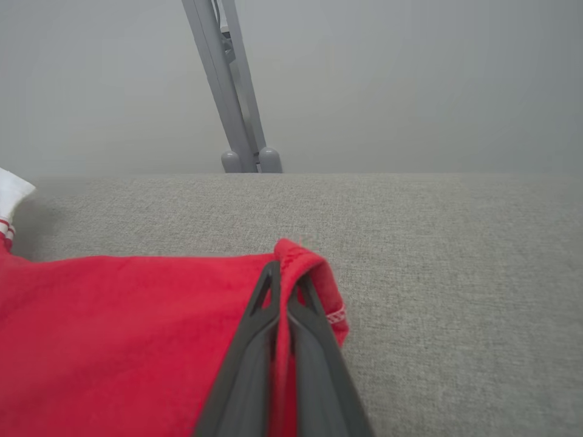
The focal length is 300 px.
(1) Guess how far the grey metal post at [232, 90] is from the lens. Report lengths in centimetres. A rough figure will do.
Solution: 53 cm
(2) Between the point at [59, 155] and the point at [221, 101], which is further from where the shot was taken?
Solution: The point at [59, 155]
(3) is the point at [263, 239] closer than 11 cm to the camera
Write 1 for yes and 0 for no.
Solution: 0
